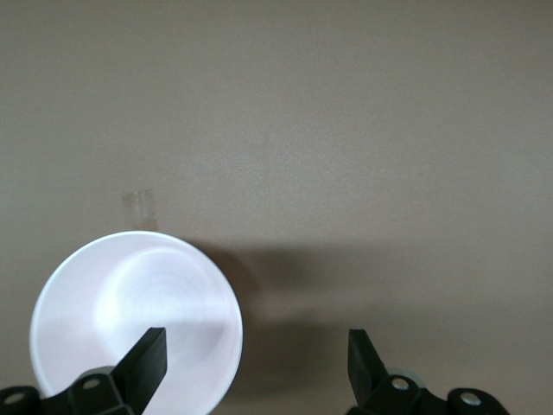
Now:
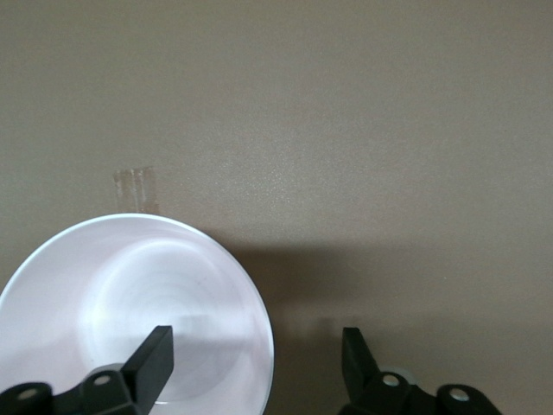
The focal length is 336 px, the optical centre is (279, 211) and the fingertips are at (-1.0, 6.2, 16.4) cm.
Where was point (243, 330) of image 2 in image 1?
[223, 318]
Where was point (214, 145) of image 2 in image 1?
[202, 173]
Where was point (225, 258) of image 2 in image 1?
[209, 263]
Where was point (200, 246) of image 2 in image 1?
[190, 254]
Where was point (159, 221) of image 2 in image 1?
[155, 236]
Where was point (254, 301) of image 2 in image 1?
[231, 297]
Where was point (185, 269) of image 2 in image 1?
[178, 271]
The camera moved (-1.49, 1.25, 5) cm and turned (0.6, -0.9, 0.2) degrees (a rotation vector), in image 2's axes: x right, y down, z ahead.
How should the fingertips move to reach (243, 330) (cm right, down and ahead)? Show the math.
Match in image 1: (223, 318)
Lens distortion: small
Without the rotation = (223, 318) rotated by (-0.6, 0.9, -0.2) degrees = (229, 322)
Disparity in x = 229 − 243 = -14 px
Pixels from centre = 229 − 279 = -50 px
Depth = (focal length × move right − pixels from centre × move ahead) ÷ disparity = (336 × (-1.49) − (-50) × 5) ÷ (-14) = (-500.64 − (-250)) ÷ (-14) = -250.64 ÷ (-14) = 17.9 cm
Right of the camera = (x − centre x) × depth ÷ focal length = (243 − 279) × 17.9 ÷ 336 = -1.9 cm
Down from the camera = (y − centre y) × depth ÷ focal length = (330 − 211) × 17.9 ÷ 336 = 6.3 cm
Offset = (right, down, depth) − fingertips = (-1.9, 6.3, 17.9) − (-1.0, 6.2, 16.4) = (-0.9, 0.1, 1.5) cm
Between the fingers? maybe
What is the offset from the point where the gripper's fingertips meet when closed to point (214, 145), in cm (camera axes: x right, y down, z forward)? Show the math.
Match in image 1: (202, 173)
Lens distortion: small
Without the rotation = (202, 173) rotated by (-0.6, 0.9, -0.2) degrees = (207, 177)
Disparity in y = 177 − 145 = 32 px
Pixels from centre = 177 − 211 = -34 px
Depth = (focal length × move down − pixels from centre × move ahead) ÷ disparity = (336 × 1.25 − (-34) × 5) ÷ 32 = (420 − (-170)) ÷ 32 = 590 ÷ 32 = 18.4 cm
Right of the camera = (x − centre x) × depth ÷ focal length = (214 − 279) × 18.4 ÷ 336 = -3.6 cm
Down from the camera = (y − centre y) × depth ÷ focal length = (145 − 211) × 18.4 ÷ 336 = -3.6 cm
Offset = (right, down, depth) − fingertips = (-3.6, -3.6, 18.4) − (-1.0, 6.2, 16.4) = (-2.6, -9.8, 2.0) cm
Between the fingers? no
